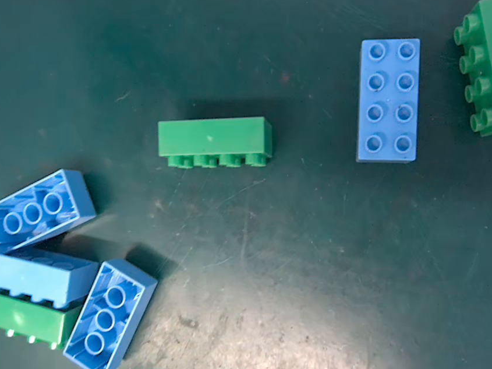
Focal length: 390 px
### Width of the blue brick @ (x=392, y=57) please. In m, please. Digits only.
0.032

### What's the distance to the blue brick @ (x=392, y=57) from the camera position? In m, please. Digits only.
0.221

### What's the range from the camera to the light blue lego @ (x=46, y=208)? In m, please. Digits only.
0.252

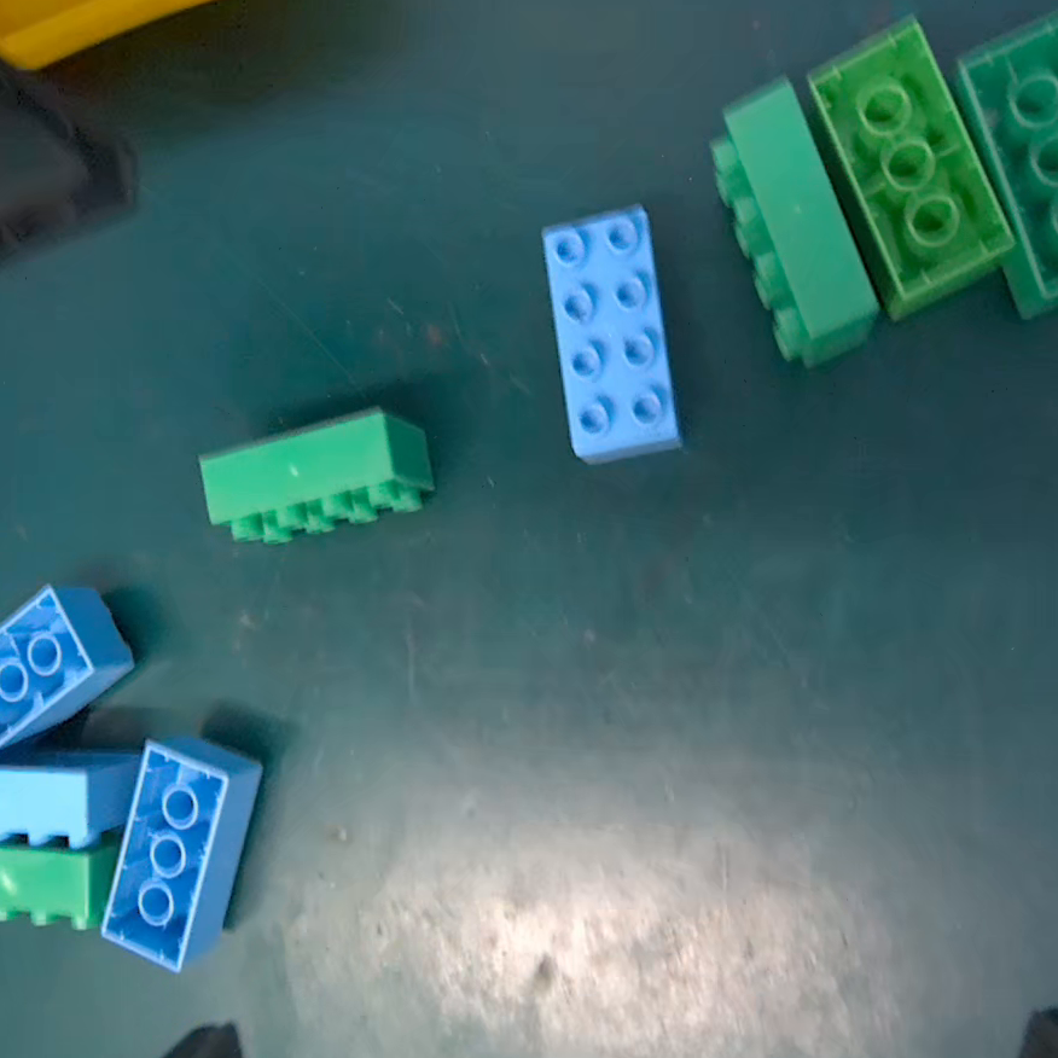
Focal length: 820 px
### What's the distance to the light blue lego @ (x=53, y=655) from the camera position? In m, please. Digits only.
0.283

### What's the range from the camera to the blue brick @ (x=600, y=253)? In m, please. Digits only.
0.242

